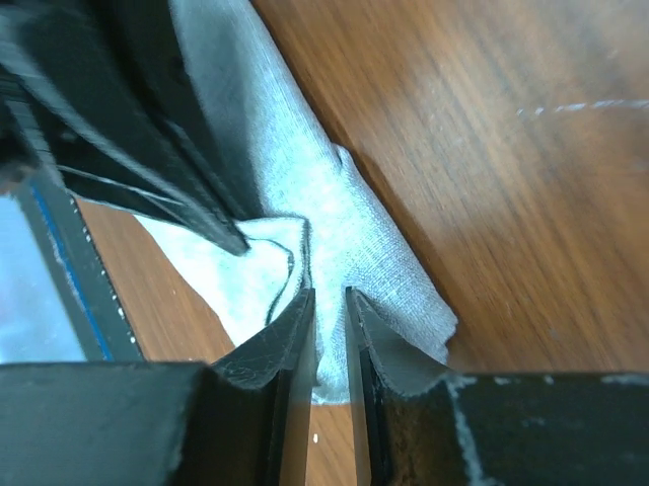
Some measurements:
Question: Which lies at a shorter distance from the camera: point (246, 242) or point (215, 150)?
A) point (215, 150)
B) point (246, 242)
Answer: A)

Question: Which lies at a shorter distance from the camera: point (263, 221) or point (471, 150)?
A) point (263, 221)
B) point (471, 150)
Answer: B)

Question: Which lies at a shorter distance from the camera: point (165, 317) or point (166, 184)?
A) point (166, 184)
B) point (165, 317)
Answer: A)

